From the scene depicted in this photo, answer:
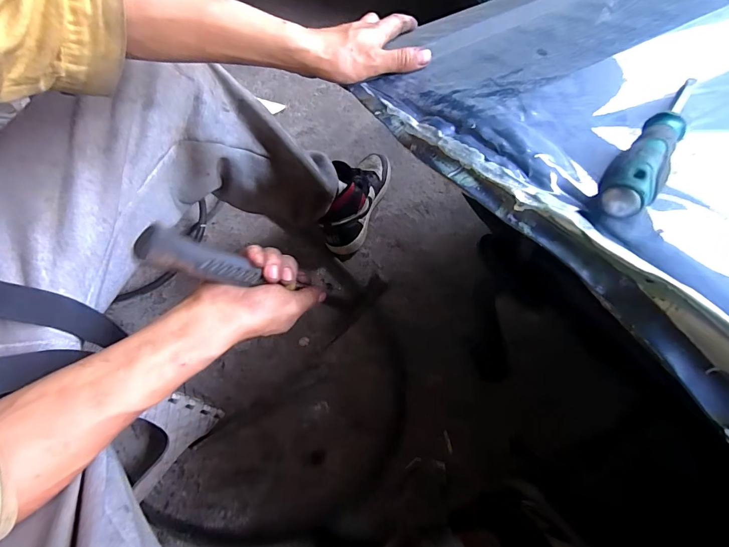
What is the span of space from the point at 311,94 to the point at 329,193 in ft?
2.272

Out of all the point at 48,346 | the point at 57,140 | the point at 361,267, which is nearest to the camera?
the point at 48,346

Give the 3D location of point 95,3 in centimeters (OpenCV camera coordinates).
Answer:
(-19.6, -19.7, 27.2)

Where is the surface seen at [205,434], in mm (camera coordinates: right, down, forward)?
(-263, 266, 616)

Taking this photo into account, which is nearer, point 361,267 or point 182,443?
point 182,443

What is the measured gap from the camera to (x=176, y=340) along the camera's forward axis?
306mm

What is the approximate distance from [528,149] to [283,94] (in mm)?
1081

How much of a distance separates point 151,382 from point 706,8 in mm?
607

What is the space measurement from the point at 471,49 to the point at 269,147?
0.322m

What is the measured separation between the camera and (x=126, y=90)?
0.414 m

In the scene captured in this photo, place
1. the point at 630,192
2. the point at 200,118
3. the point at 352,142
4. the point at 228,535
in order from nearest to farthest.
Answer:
1. the point at 630,192
2. the point at 200,118
3. the point at 228,535
4. the point at 352,142

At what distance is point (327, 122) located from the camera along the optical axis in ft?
3.500

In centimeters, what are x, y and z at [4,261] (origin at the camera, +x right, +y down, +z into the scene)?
(-34.3, -1.1, 35.5)

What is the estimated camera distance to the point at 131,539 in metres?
0.280

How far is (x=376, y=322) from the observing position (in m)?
0.697

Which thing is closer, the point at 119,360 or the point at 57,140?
the point at 119,360

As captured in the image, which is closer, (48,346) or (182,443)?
(48,346)

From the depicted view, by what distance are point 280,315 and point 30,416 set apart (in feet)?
0.622

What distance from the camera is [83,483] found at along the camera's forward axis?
28.0 centimetres

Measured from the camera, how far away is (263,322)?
1.088 feet

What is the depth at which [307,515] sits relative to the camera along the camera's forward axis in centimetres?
53.7

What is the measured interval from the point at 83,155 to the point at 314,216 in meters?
0.341

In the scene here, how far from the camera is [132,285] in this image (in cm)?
79.1
